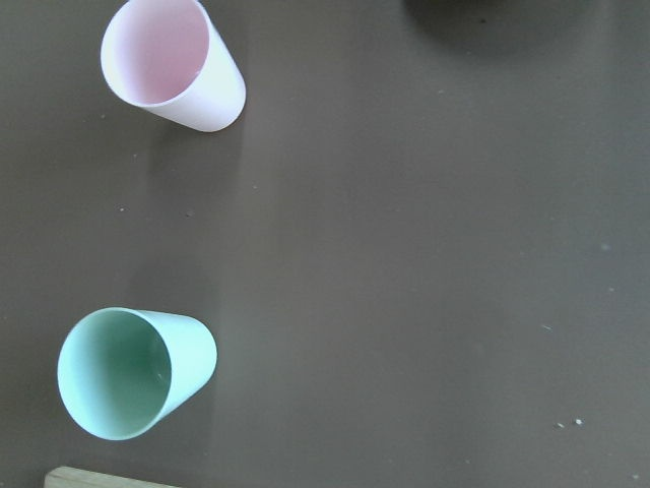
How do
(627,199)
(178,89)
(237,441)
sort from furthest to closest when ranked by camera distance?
(178,89) → (237,441) → (627,199)

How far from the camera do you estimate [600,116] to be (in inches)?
12.20

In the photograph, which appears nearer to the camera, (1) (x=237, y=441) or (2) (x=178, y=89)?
(1) (x=237, y=441)

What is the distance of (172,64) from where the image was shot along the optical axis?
35.0cm

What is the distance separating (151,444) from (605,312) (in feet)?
1.090

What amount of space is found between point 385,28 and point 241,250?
196 mm

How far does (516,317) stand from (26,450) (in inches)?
15.34

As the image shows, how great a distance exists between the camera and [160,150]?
14.80 inches

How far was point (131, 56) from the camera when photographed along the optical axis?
1.046ft

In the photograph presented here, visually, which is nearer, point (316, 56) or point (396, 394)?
point (396, 394)

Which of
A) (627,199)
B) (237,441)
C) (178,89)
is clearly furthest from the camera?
(178,89)

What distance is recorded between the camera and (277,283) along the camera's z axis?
0.345 meters

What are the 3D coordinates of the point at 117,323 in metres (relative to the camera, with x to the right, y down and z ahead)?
(-0.138, 0.054, 0.311)

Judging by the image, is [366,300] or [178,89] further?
[178,89]

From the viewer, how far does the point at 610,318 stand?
0.297 meters

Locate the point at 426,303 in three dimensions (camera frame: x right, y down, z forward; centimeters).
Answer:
(6.8, 4.2, 32.2)

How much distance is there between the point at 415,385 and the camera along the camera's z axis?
31.8 centimetres

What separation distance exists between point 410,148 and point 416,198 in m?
0.036

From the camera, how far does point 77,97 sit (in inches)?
15.64

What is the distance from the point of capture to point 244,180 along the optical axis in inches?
14.12

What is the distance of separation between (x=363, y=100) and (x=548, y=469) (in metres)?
0.277

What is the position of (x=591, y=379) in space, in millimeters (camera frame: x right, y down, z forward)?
(168, 87, 296)

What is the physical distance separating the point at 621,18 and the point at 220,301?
0.341 m
